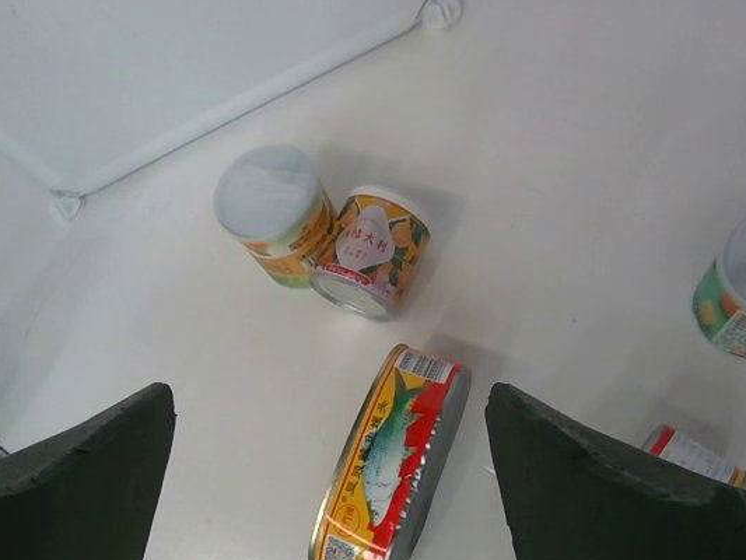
Someone told to hand over the left one of the tall can at x=738, y=293 and the small can at x=270, y=199, as seen in this photo, gives the tall can at x=738, y=293. Was that wrong?
yes

An arm moving in from the image's right side grabs the first object it reaches horizontally. Which is it, the small can at x=270, y=199 or the tall can at x=738, y=293?
the tall can

